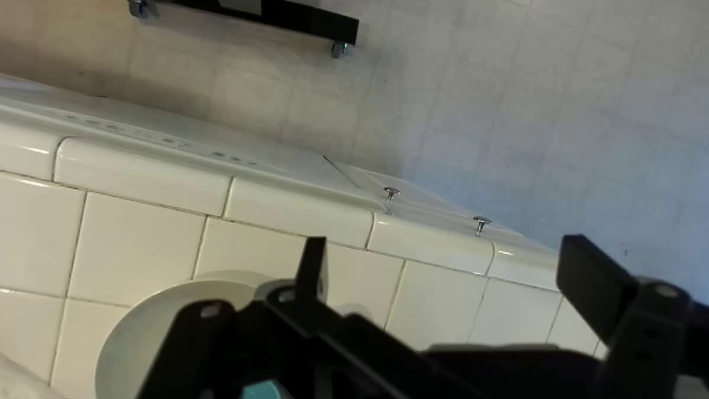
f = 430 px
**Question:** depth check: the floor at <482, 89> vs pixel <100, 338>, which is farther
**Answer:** the floor at <482, 89>

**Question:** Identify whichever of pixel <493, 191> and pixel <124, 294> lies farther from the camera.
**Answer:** pixel <493, 191>

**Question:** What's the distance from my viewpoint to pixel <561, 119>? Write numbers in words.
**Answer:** one hundred forty-nine centimetres

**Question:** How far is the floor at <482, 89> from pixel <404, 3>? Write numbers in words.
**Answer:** thirty-seven centimetres

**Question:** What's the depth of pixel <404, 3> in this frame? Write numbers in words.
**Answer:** one hundred thirty-two centimetres

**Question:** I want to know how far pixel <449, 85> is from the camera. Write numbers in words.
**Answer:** one hundred forty centimetres

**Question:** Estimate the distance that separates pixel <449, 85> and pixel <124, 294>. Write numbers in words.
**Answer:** one hundred nineteen centimetres

